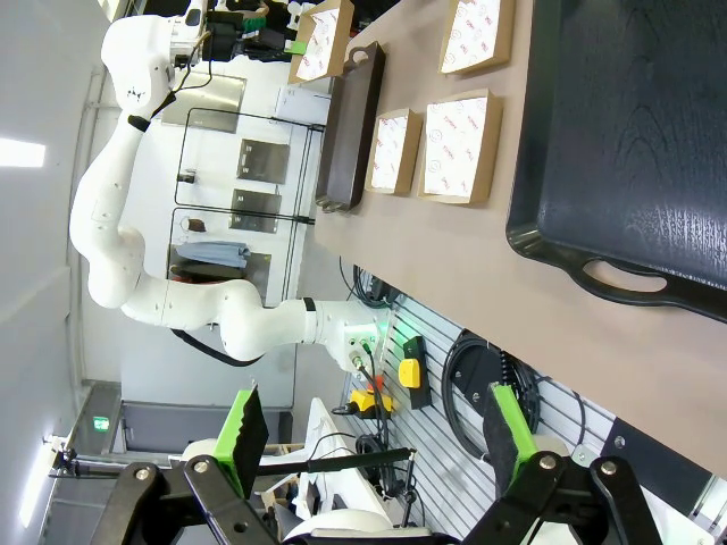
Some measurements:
How far is the surface at [39, 270] located from the surface at [17, 371] (m)?
Answer:
0.86 metres
How far is the surface at [78, 357] located from the surface at [123, 351] (m)?
Answer:
0.52 metres
How far is the surface at [197, 137] located from the surface at [503, 228] (m)?
Answer:
3.96 metres
Give the depth of the surface at [503, 228] relative to the camera. (in m)
Answer:
0.45 metres
